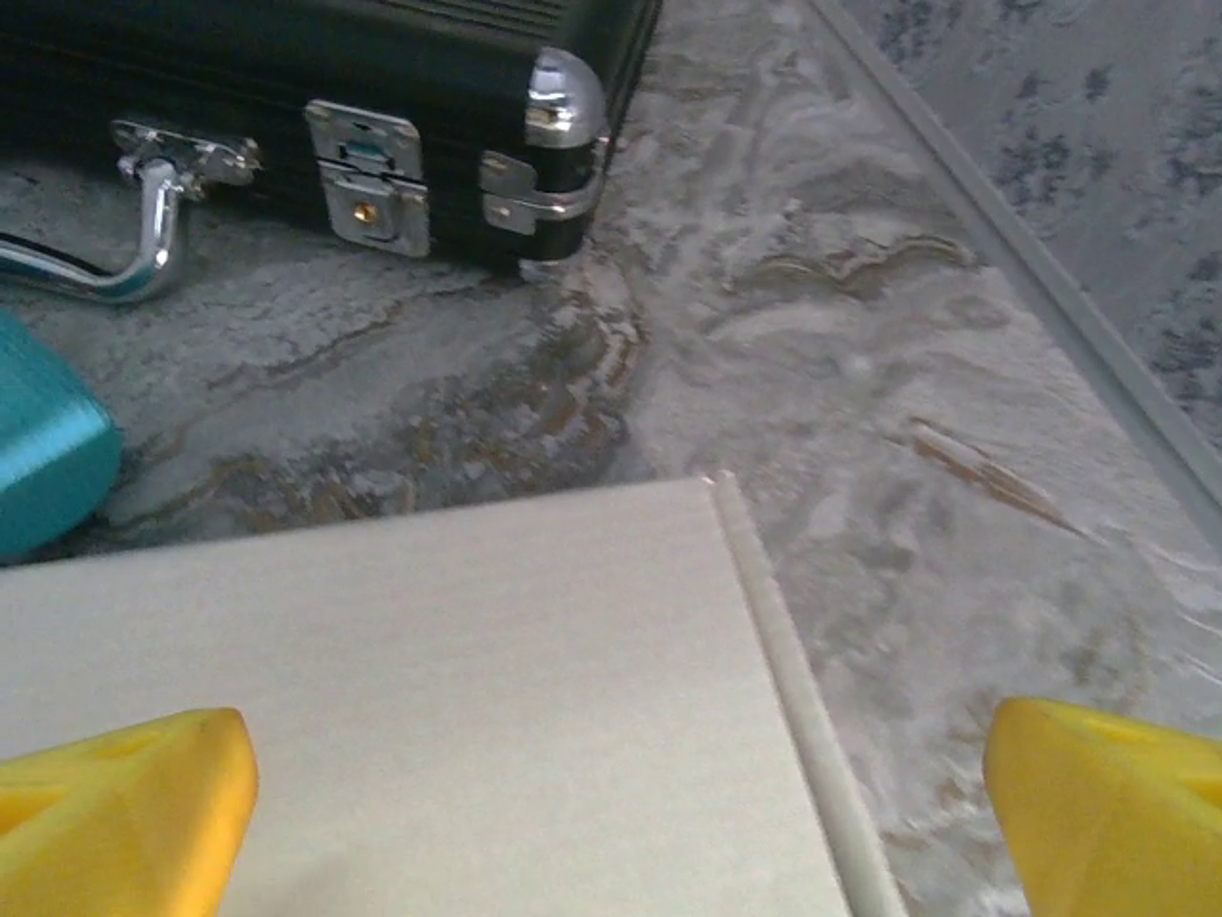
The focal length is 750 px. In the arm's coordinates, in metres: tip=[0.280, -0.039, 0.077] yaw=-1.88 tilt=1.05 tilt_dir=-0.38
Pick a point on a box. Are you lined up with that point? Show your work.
Box: pixel (545, 705)
Spot straight below the gripper: (600, 788)
Error right in the image: about -0.009 m
Error up in the image: about 0.013 m
Image right, in the arm's axes = (cos(yaw), sin(yaw)) = (cos(-1.88), sin(-1.88)) = (-0.304, -0.953)
Image up, in the arm's axes = (-sin(yaw), cos(yaw)) = (0.953, -0.304)
Move = error right * image right + error up * image up = -0.009 * (-0.304, -0.953) + 0.013 * (0.953, -0.304) = (0.015, 0.005) m
New position = tip + move = (0.280, -0.039) + (0.015, 0.005) = (0.295, -0.034) m
Distance to move = sqrt(0.015^2 + 0.005^2) = 0.016 m
Lined up (within 0.02 m)? 0.016 < 0.02, so yes
